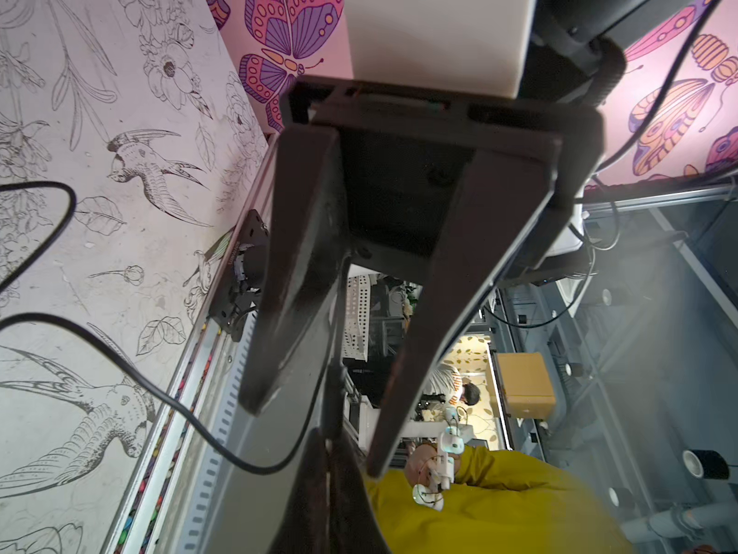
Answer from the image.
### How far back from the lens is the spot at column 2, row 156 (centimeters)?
18.4 cm or so.

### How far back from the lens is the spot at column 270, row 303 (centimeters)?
8.3 cm or so.

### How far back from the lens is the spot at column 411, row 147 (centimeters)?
9.5 cm or so.

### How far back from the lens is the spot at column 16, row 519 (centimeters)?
18.1 cm or so.

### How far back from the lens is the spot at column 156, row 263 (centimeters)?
30.8 cm or so.

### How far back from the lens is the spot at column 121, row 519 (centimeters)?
25.2 cm or so.

